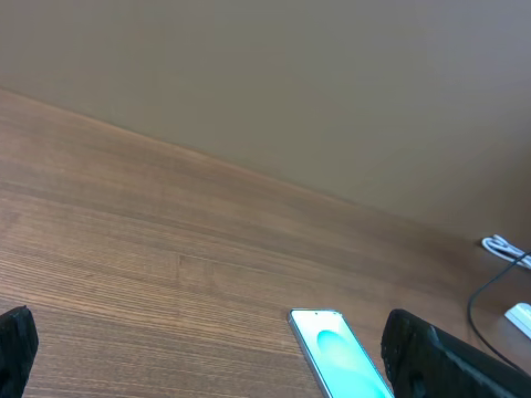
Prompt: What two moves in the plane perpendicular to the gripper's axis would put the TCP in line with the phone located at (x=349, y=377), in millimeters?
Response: 122 mm to the right; 215 mm down.

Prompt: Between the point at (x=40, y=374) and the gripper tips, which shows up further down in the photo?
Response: The point at (x=40, y=374).

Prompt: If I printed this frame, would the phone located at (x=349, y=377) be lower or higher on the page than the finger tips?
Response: Lower.

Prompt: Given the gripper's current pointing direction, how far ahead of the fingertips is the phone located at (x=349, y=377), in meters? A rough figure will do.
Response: 0.15 m.

